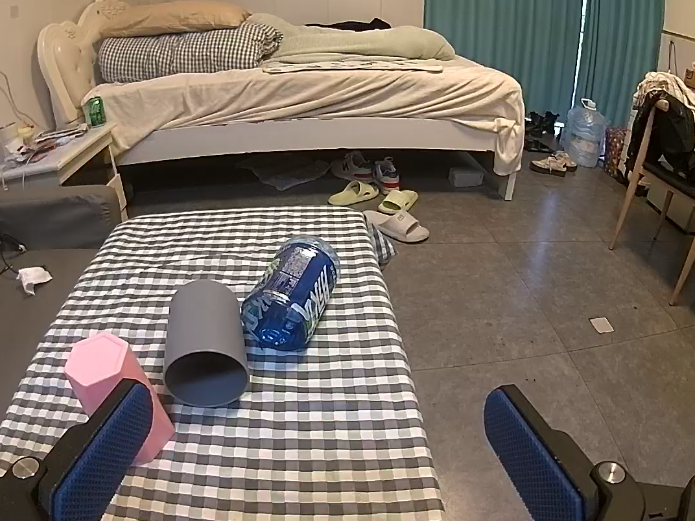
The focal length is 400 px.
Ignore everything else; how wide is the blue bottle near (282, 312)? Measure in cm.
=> 6.5 centimetres
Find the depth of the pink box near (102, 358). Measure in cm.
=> 24.8 centimetres
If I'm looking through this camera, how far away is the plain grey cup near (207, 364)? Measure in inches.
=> 13.8 inches
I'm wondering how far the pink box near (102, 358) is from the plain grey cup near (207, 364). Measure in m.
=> 0.116 metres
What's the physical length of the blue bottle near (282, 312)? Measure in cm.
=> 12.4 centimetres
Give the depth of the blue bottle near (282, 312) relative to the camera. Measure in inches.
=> 13.9 inches
